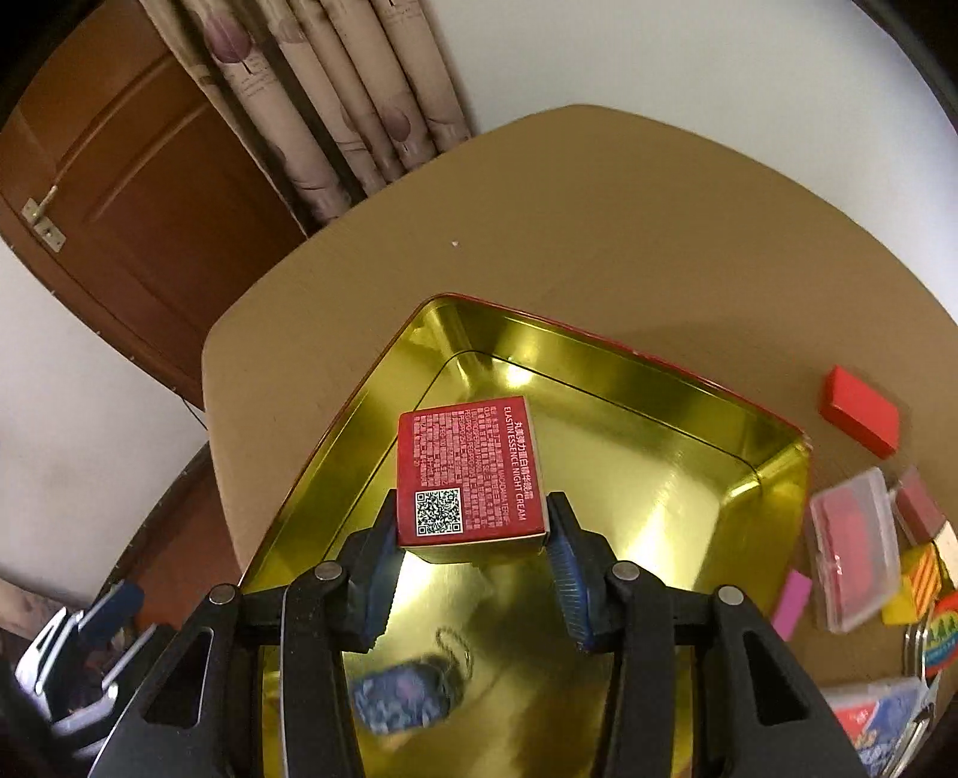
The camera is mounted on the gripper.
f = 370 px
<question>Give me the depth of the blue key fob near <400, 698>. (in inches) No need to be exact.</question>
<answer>The blue key fob near <400, 698> sits about 4 in away.</answer>
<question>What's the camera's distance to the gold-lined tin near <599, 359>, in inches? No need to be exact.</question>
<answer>It's 5 in away.</answer>
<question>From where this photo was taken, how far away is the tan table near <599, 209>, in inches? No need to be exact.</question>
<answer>Roughly 9 in.</answer>
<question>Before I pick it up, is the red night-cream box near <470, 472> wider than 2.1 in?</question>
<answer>No</answer>
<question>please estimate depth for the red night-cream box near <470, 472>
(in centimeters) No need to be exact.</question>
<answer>Looks like 10 cm.</answer>
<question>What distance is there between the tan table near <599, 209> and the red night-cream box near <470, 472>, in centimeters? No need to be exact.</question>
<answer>About 24 cm, straight-line.</answer>
